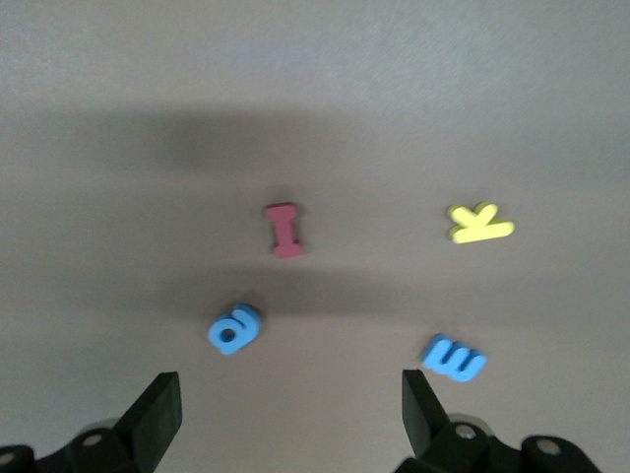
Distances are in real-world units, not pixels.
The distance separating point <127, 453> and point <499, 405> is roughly 250 mm.
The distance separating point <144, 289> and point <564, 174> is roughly 257 mm.
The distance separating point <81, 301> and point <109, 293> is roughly 20 mm.
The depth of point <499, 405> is 266 mm.
